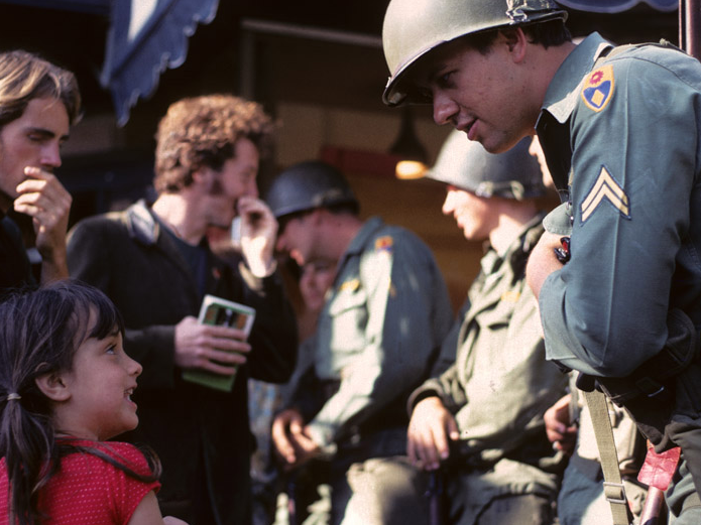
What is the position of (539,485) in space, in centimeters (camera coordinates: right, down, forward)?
(59, 69, 320)

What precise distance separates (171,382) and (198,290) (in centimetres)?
41

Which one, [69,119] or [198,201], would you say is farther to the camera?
[198,201]

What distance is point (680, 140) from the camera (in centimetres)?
168

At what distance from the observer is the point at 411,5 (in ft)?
7.13

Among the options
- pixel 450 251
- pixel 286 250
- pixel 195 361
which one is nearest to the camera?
pixel 195 361

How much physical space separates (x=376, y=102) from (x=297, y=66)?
89 cm

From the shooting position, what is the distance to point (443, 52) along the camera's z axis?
214 cm

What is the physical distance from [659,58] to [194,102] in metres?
2.26

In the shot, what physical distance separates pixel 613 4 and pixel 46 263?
2783mm

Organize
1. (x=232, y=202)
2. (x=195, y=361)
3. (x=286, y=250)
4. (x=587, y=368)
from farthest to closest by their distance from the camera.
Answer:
1. (x=286, y=250)
2. (x=232, y=202)
3. (x=195, y=361)
4. (x=587, y=368)

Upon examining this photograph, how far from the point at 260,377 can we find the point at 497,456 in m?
0.83

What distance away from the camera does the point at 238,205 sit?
3694 millimetres

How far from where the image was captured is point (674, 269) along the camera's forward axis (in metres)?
1.67

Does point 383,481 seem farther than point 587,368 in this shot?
Yes

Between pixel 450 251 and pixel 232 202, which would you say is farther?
pixel 450 251

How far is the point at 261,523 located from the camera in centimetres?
456

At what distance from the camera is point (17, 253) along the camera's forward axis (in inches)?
102

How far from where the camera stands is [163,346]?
10.0ft

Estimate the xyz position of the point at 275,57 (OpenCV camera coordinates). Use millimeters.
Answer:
(-415, -1138, 5765)

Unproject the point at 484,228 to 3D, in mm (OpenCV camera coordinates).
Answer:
(483, -123, 3721)

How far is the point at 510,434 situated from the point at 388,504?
596 millimetres

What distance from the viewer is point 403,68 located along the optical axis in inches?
84.8
